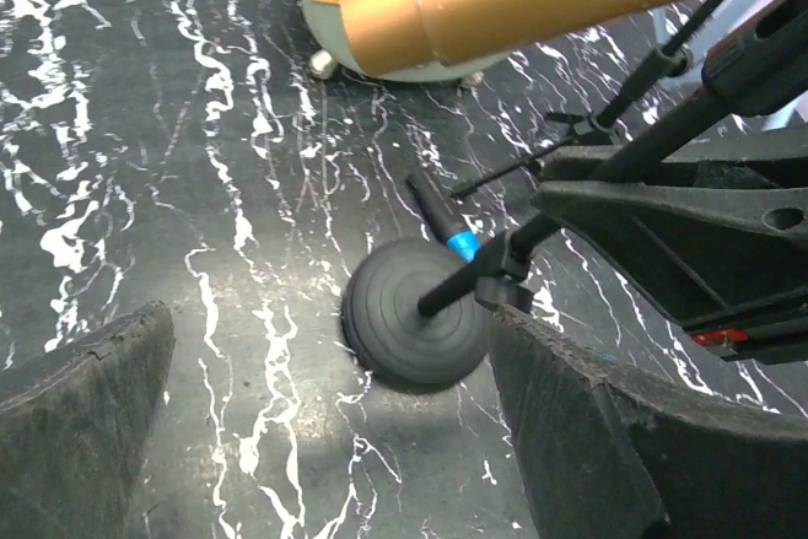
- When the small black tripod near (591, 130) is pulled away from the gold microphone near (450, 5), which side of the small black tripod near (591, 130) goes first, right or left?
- Right.
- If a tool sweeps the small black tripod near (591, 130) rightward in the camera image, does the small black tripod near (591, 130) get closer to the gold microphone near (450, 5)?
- No.
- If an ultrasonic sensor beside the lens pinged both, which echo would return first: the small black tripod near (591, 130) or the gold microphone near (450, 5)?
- The gold microphone.
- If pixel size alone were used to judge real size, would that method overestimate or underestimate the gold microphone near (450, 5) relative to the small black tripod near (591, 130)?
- Overestimate.
